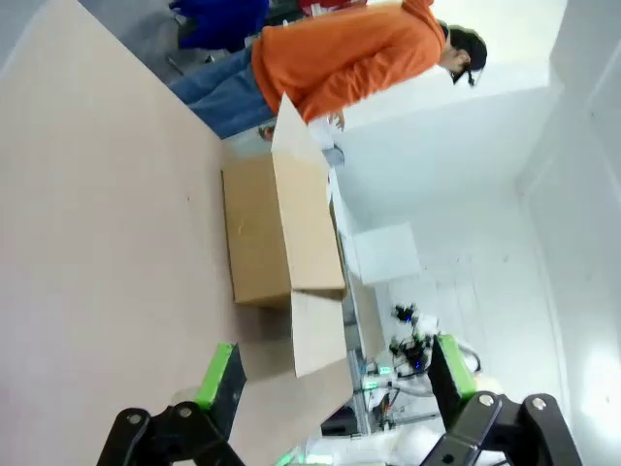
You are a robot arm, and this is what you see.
[INFO] pixel <428, 47> depth estimate (metres): 1.08
[INFO] estimated depth of pixel <20, 151> (metres): 0.23
[INFO] 3D dist pixel <553, 199> to pixel <428, 47> (metres): 2.10
[INFO] d(pixel <212, 332>, pixel <343, 179>) (metres): 2.37
[INFO] pixel <553, 199> depth from viewpoint (metres): 2.41
[INFO] d_depth(pixel <377, 246>, pixel <35, 233>) (metres): 2.31
